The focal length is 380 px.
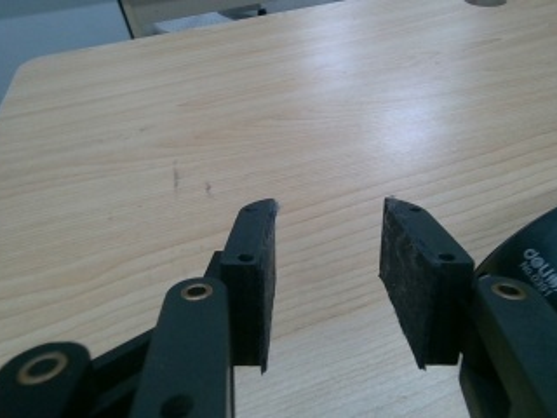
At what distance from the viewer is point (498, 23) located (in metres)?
0.404

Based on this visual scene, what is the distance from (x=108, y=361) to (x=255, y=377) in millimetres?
114

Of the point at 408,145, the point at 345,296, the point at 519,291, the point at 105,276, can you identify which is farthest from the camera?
the point at 408,145

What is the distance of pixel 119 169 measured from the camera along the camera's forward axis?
277 millimetres

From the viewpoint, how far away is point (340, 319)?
179 mm

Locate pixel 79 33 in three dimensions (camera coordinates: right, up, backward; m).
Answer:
(-0.635, 0.559, -1.219)

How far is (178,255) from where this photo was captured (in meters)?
0.216

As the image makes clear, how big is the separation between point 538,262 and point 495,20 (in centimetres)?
39.1

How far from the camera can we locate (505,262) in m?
0.134

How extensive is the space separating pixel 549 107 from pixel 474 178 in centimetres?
11.4

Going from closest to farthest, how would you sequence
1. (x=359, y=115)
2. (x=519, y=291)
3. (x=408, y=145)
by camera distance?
1. (x=519, y=291)
2. (x=408, y=145)
3. (x=359, y=115)

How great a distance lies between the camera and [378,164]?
255 millimetres

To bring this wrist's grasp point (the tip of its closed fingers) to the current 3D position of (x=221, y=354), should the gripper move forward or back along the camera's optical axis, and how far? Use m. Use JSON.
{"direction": "back", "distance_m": 0.061}

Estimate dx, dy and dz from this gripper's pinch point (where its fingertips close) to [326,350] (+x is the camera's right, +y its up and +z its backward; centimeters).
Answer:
(0.8, -5.6, -5.6)

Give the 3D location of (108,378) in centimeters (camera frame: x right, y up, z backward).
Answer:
(-2.7, -2.7, -6.1)

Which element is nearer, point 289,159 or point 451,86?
point 289,159

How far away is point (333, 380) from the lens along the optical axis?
159 millimetres

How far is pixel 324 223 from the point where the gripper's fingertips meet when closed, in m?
0.110

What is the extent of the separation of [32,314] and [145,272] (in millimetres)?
58

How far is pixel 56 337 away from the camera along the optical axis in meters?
0.187

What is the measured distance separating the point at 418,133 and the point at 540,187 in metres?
0.088

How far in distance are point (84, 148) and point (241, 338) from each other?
0.899 ft

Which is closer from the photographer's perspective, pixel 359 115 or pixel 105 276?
pixel 105 276

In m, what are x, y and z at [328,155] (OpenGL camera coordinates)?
(0.035, 0.038, -0.266)

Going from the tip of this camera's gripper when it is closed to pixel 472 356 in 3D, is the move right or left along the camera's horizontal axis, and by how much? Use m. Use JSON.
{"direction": "right", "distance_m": 0.023}

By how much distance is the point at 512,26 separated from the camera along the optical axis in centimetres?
39.4

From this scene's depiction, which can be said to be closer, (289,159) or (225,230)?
(225,230)
